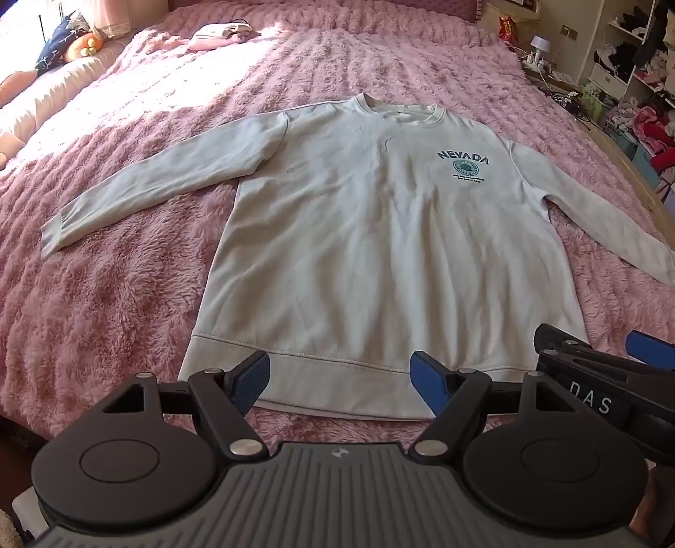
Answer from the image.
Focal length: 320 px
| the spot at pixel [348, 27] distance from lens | 1205 millimeters |
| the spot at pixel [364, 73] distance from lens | 760 millimeters |
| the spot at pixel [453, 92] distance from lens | 723 millimeters |
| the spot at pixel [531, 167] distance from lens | 492 millimeters |
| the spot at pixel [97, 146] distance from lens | 516 millimeters |
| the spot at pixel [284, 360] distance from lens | 274 millimeters |
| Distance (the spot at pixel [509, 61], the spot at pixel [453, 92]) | 751 millimeters |
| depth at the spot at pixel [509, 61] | 1040 millimeters |
